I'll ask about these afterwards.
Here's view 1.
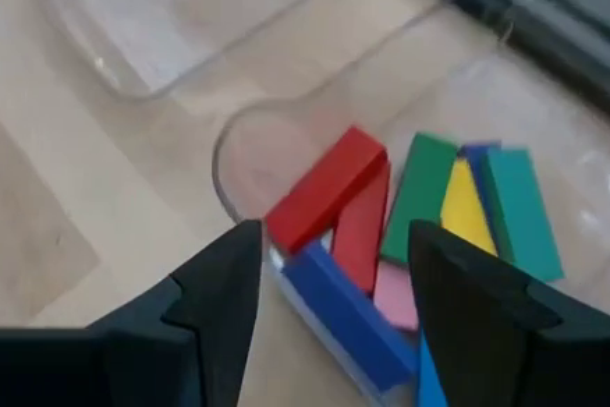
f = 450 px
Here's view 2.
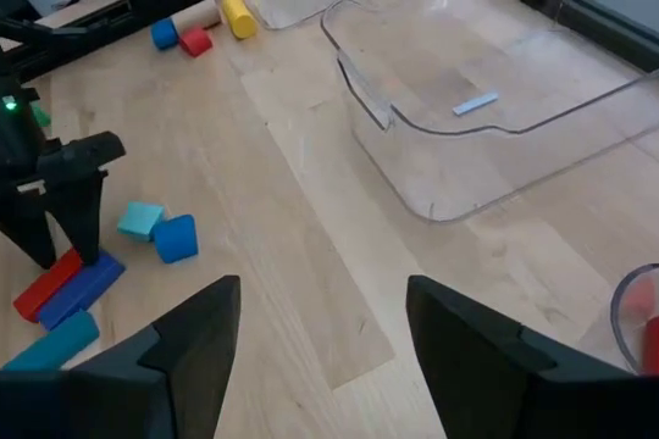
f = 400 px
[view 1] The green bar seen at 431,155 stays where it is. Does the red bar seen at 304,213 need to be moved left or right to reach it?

Right

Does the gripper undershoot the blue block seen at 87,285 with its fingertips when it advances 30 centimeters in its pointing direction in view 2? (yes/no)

No

